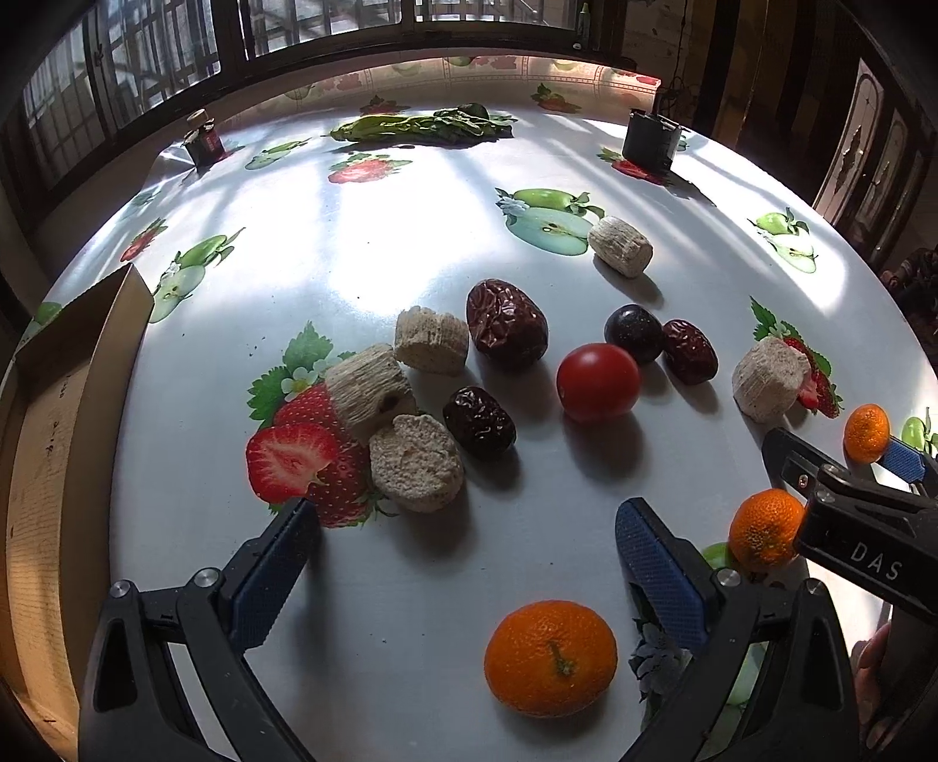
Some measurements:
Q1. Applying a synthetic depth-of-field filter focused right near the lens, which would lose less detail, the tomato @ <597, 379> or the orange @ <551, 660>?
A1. The orange

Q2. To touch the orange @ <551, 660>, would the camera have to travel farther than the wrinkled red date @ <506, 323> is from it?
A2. No

